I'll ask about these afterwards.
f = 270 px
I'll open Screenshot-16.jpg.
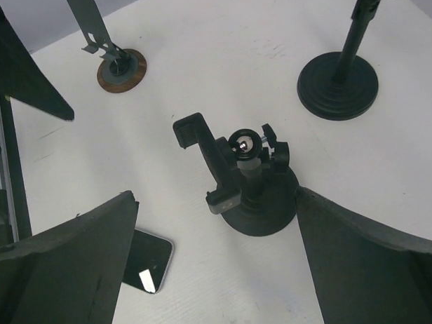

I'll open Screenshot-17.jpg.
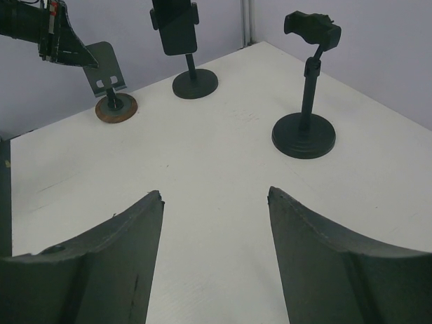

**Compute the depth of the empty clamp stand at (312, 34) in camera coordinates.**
Roughly 0.356 m.

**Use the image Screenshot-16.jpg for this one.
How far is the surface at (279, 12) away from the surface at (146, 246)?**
Roughly 0.443 m.

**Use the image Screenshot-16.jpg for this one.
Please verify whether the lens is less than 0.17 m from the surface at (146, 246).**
No.

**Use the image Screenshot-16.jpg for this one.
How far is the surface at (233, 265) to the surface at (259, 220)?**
Roughly 0.065 m.

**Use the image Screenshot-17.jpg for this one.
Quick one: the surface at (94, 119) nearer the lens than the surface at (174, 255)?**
No.

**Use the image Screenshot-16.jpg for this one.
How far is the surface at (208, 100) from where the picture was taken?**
Roughly 0.441 m.

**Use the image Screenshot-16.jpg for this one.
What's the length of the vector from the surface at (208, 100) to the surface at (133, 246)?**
Roughly 0.246 m.

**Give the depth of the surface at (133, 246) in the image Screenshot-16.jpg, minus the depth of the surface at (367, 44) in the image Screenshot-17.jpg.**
-0.146 m.

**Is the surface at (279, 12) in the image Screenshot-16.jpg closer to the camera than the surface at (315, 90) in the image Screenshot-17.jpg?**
Yes.

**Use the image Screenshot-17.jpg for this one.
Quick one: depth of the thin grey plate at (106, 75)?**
Roughly 0.551 m.

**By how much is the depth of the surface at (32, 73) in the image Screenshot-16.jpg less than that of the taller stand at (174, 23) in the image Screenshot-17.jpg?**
0.321 m.

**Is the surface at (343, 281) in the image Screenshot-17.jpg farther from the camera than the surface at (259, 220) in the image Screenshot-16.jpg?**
No.

